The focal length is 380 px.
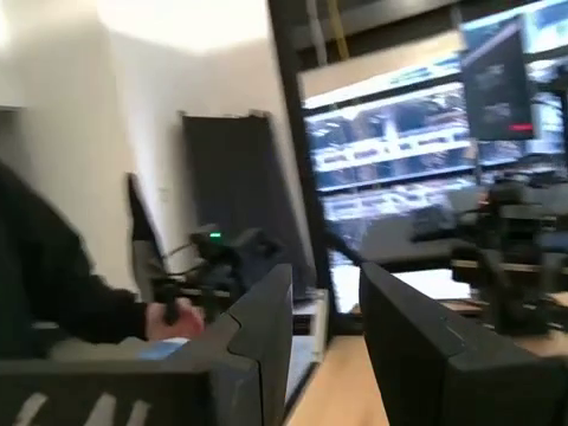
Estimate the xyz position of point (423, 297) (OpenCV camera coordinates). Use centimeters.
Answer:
(3.0, 1.8, 8.2)

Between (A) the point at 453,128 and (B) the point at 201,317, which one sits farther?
(A) the point at 453,128

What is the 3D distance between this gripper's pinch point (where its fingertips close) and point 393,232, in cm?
140.6

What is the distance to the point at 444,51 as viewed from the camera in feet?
11.713

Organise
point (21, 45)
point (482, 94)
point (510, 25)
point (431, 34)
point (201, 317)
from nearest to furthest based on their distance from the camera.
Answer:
point (201, 317) < point (510, 25) < point (482, 94) < point (21, 45) < point (431, 34)

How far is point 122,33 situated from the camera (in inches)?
121.31

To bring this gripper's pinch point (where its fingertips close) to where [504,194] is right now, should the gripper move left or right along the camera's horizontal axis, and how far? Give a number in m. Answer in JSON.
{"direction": "right", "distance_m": 0.342}

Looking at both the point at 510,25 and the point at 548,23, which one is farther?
the point at 548,23

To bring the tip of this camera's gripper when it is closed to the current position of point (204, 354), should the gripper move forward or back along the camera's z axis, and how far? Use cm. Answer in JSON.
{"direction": "back", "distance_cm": 5.0}

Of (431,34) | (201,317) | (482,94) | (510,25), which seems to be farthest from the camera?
(431,34)

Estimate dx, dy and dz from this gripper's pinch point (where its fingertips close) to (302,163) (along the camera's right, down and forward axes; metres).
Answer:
(0.026, -0.122, 0.694)

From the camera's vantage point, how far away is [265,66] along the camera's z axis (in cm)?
367.0

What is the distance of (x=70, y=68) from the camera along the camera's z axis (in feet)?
10.242

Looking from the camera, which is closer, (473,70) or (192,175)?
(473,70)

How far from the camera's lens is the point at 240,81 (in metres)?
3.779

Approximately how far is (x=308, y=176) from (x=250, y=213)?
2802mm

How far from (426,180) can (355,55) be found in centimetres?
145.6

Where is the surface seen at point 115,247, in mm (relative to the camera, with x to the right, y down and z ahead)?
(-1421, 295, 3253)

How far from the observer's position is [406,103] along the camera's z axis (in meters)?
3.841

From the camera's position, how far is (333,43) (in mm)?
3790

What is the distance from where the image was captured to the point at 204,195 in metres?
3.519

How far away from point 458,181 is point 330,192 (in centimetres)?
134.5

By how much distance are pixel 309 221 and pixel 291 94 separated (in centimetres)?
26.8

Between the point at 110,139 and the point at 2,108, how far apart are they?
3.390 ft

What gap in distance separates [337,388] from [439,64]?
3686 mm

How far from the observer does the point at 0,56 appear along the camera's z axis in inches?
127.63

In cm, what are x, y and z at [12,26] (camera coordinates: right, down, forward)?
(-226.9, -155.7, 323.0)
